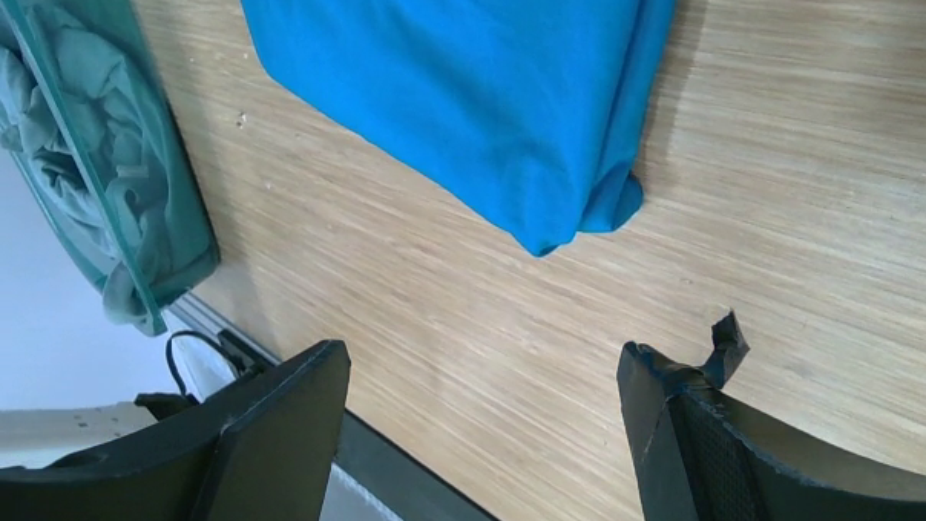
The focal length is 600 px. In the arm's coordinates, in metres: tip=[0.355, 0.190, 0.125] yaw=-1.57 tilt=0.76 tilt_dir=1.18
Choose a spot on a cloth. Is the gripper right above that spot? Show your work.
Cloth: at (485, 42)
Going straight down, the gripper lands at: (685, 198)
Gap right in the image ≈ -0.075 m
Gap up in the image ≈ 0.047 m
Image right, in the arm's axes = (cos(yaw), sin(yaw)) = (cos(-1.57), sin(-1.57)) = (0.001, -1.000)
Image up, in the arm's axes = (-sin(yaw), cos(yaw)) = (1.000, 0.001)
Move = gap right × image right + gap up × image up = -0.075 × (0.001, -1.000) + 0.047 × (1.000, 0.001) = (0.047, 0.075) m
Target = tip + move = (0.355, 0.190) + (0.047, 0.075) = (0.402, 0.265) m
Length of the move = √(0.047² + 0.075²) = 0.089 m
Lined up (within 0.02 m)? 0.089 ≥ 0.02, so no
